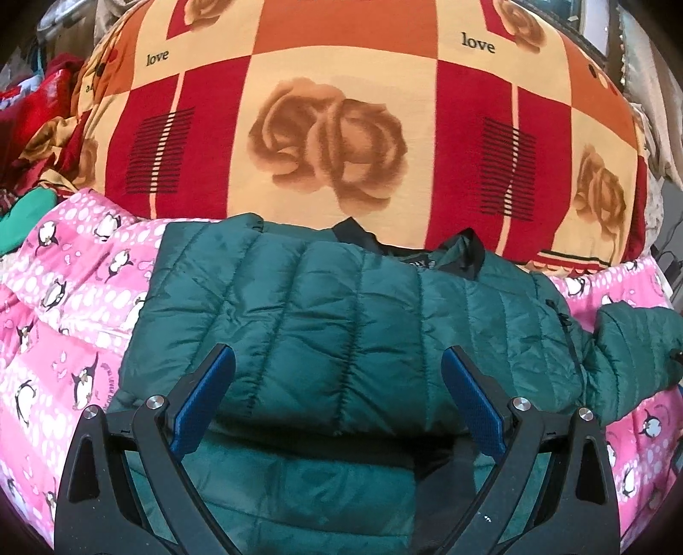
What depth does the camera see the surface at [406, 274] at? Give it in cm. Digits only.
21.8
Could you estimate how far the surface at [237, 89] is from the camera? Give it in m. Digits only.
0.277
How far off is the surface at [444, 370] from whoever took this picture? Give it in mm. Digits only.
106
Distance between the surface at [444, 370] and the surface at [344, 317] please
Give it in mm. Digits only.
84
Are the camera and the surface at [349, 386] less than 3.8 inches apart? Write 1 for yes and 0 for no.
0
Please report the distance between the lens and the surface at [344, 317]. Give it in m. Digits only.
0.176
